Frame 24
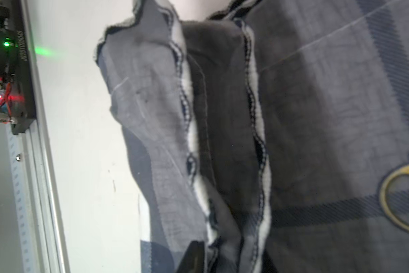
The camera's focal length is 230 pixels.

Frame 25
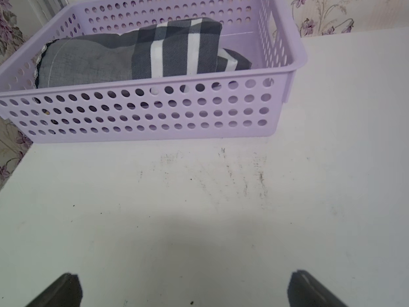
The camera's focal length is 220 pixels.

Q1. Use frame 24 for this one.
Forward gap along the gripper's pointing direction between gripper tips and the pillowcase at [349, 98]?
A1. 2.3 cm

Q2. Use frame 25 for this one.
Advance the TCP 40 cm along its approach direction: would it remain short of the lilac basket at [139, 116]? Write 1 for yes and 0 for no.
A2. 0

